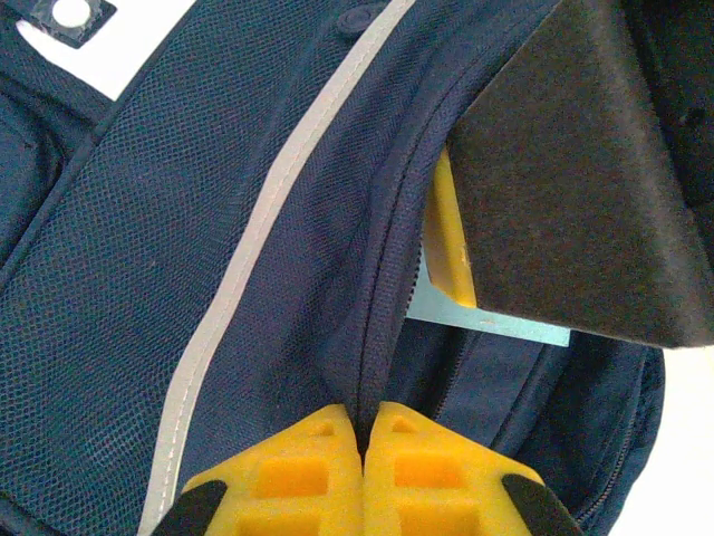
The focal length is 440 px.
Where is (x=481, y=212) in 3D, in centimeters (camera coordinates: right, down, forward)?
(2.4, -1.0, 8.4)

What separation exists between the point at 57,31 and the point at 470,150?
0.180 m

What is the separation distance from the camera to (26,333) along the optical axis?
0.470ft

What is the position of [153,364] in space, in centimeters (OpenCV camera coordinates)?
(-6.8, 3.3, 14.6)

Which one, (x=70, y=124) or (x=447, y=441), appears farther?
(x=70, y=124)

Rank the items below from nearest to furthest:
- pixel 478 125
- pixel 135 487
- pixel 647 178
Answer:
pixel 647 178 → pixel 478 125 → pixel 135 487

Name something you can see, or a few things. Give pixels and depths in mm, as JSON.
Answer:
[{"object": "student bag", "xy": [134, 279], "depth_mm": 153}]

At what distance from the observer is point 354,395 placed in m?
0.087

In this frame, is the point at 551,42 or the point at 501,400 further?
the point at 501,400

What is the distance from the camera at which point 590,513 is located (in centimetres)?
15.9

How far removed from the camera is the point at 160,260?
0.505 feet

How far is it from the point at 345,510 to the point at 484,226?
5.5 centimetres

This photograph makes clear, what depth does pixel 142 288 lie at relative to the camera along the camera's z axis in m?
0.153

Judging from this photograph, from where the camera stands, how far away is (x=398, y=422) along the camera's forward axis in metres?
0.083

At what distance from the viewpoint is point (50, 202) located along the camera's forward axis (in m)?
0.152

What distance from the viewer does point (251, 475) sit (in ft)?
0.213

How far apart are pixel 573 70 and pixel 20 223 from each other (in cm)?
17.8

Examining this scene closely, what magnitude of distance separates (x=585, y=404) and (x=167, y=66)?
0.206 m
